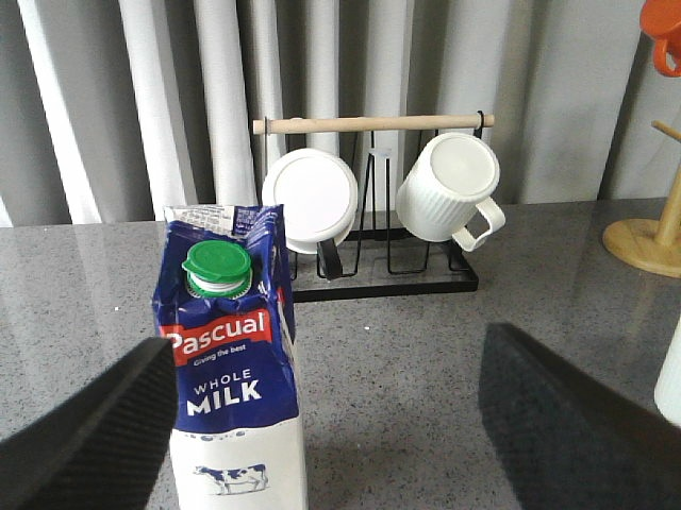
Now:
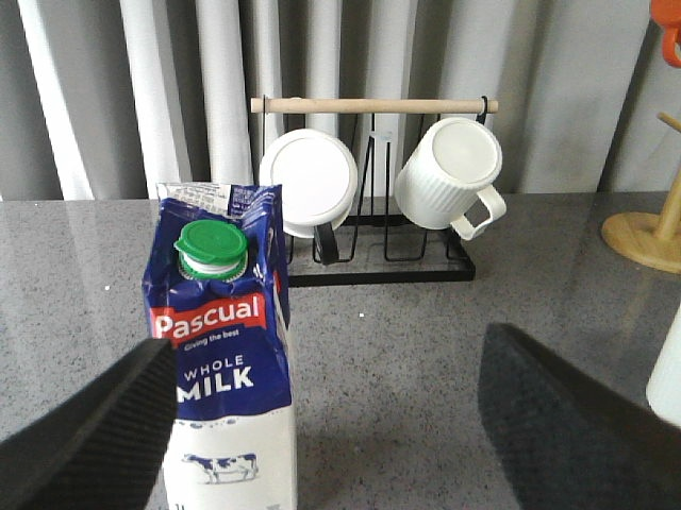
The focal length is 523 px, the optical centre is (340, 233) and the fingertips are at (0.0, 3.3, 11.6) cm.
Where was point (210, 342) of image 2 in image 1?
[218, 357]
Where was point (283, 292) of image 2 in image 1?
[288, 308]
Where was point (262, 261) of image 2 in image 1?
[266, 279]
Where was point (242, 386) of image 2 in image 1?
[250, 399]
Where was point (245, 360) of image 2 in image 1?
[252, 374]
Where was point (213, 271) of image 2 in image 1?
[220, 289]
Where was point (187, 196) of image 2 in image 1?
[193, 218]
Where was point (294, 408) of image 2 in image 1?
[301, 420]
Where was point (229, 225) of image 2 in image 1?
[234, 245]
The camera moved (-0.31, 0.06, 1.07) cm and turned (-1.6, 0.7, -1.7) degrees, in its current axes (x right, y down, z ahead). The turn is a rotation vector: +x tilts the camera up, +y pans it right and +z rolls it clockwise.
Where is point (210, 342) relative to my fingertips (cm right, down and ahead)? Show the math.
Match in image 1: (218, 357)
Lens distortion: small
Corrected for the turn = (218, 357) rotated by (1.6, -0.7, 1.7) degrees = (209, 338)
Parallax in y = 338 - 342 = -4 px, too small to triangulate
Estimated depth ≈ 24.5 cm
Right of the camera = (x - centre x) * depth / focal length = (210 - 340) * 24.5 / 523 = -6.1 cm
Down from the camera = (y - centre y) * depth / focal length = (342 - 233) * 24.5 / 523 = 5.1 cm
From the fingertips = (right, down, depth) - fingertips = (-6.1, 5.1, 24.5) - (0.0, 3.3, 11.6) = (-6.1, 1.8, 12.9) cm
Between the fingers? no
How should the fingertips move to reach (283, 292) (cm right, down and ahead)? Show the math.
Match in image 1: (288, 308)
Lens distortion: small
Corrected for the turn = (288, 308) rotated by (1.6, -0.7, 1.7) degrees = (280, 292)
Parallax in x = 280 - 283 = -3 px, too small to triangulate
Estimated depth ≈ 26.9 cm
Right of the camera = (x - centre x) * depth / focal length = (283 - 340) * 26.9 / 523 = -2.9 cm
Down from the camera = (y - centre y) * depth / focal length = (292 - 233) * 26.9 / 523 = 3.0 cm
From the fingertips = (right, down, depth) - fingertips = (-2.9, 3.0, 26.9) - (0.0, 3.3, 11.6) = (-2.9, -0.3, 15.3) cm
Between the fingers? no
